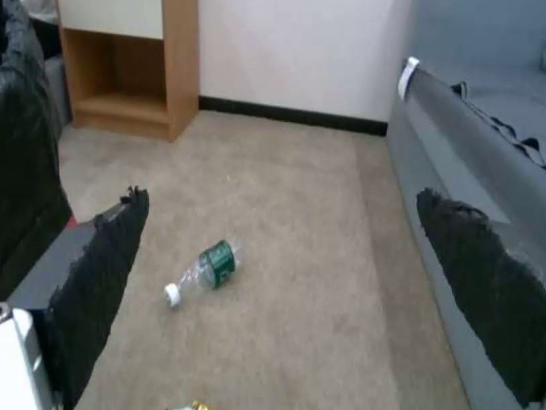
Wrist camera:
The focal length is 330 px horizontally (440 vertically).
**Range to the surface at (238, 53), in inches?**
53.6

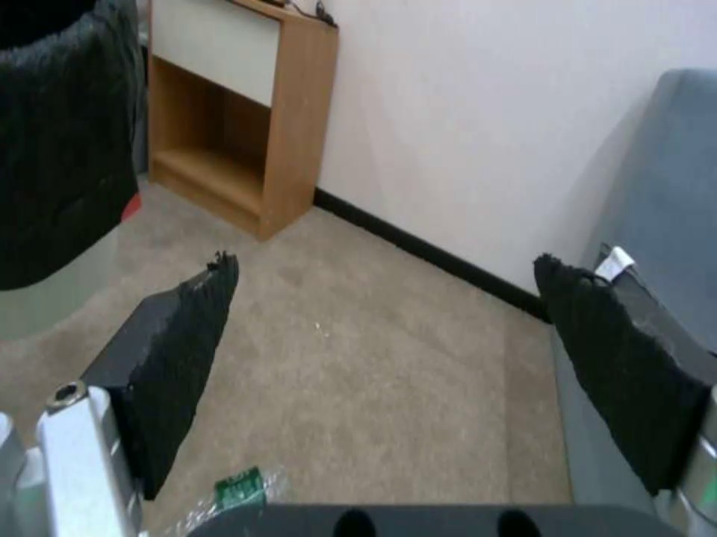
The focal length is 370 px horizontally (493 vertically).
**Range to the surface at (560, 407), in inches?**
31.5

